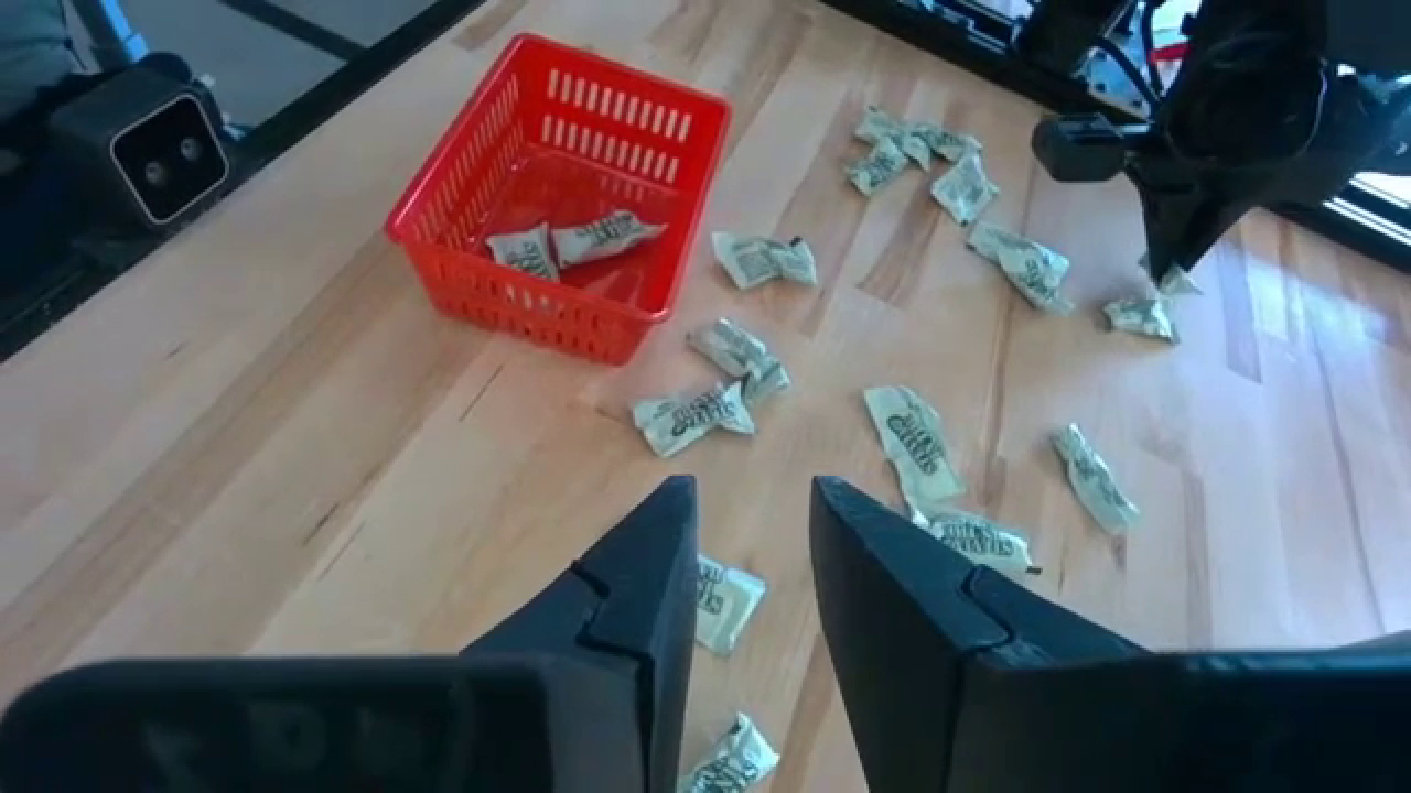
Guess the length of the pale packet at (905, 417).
The longest visible dimension of the pale packet at (905, 417) is 6.3 centimetres.
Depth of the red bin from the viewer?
The distance between the lens and the red bin is 38.2 centimetres.
